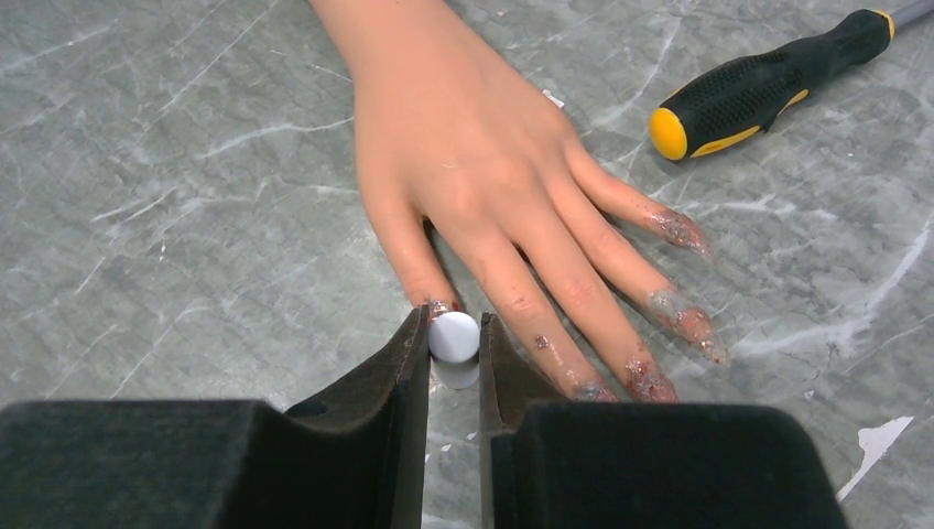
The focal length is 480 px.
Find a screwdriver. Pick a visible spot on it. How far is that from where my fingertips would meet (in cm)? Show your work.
Where the fingertips would meet: at (457, 322), depth: about 14.9 cm
Screwdriver: at (728, 105), depth: about 17.3 cm
Forward = object depth - fingertip depth = 17.3 - 14.9 = 2.4 cm
Right of the fingertips: about 9.8 cm
Down from the fingertips: about -7.6 cm
Straight-line distance = sqrt(forward^2 + right^2 + down^2) = sqrt(2.4^2 + 9.8^2 + (-7.6)^2) = 12.6 cm
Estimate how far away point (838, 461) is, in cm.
16.9
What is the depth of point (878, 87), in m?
0.198
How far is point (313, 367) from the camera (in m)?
0.193
